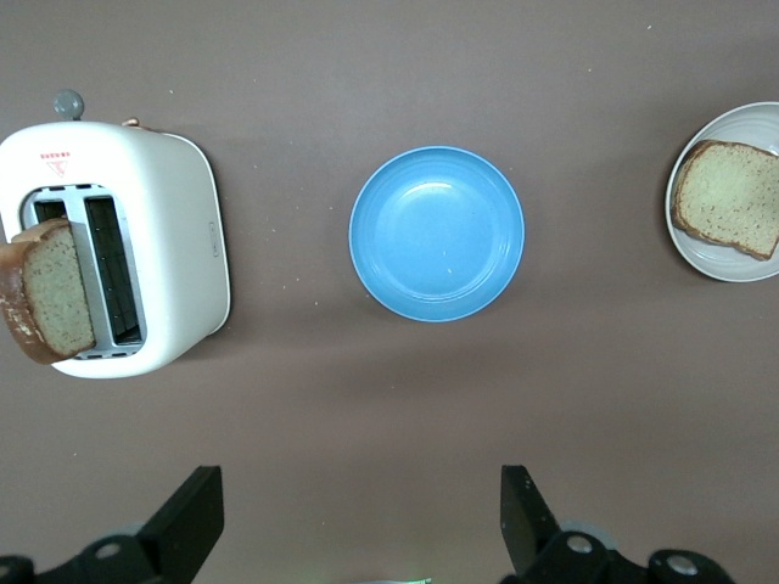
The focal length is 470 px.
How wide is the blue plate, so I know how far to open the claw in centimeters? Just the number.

20.0

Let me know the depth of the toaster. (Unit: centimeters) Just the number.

41.2

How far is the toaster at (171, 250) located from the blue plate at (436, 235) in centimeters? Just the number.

28.2

